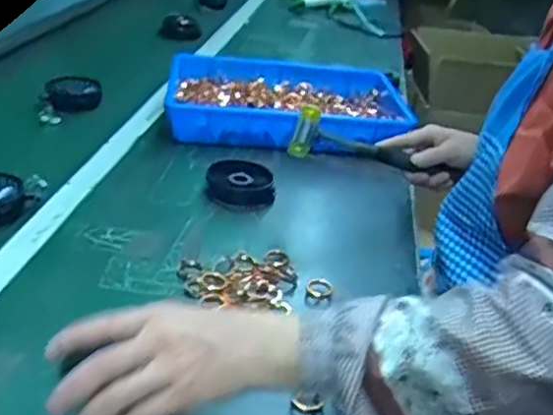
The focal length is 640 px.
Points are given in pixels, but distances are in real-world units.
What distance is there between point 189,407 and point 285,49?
1090 millimetres

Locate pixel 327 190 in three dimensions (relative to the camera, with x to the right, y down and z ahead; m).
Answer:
(0.068, -0.023, 0.859)

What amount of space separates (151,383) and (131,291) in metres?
0.196

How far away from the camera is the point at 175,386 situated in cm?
41.8

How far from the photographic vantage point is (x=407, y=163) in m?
0.788

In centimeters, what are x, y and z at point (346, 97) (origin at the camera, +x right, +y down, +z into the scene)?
(12.3, -19.2, 110.8)

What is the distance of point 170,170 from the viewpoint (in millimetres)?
840

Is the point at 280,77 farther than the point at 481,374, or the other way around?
the point at 280,77

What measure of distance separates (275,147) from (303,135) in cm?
15.4

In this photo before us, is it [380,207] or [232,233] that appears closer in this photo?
[232,233]

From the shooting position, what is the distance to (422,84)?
4.962 feet

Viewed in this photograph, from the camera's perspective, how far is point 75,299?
593mm

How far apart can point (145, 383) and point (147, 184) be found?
41.1 cm

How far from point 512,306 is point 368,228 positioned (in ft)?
1.318

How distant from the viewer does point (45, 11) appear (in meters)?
1.609

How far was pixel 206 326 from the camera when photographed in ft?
1.473

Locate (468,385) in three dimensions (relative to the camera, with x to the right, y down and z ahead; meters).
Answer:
(0.122, 0.112, 0.402)

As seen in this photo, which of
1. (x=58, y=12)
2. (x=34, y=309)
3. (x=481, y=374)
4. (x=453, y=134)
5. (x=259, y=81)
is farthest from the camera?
(x=58, y=12)

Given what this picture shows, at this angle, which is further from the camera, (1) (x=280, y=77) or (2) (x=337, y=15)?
(2) (x=337, y=15)

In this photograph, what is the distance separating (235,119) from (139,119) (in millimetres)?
184

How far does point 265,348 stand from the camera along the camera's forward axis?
0.436m

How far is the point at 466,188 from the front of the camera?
2.182ft

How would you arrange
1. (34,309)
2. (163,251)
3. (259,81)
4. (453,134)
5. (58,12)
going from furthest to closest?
(58,12) > (259,81) > (453,134) > (163,251) > (34,309)
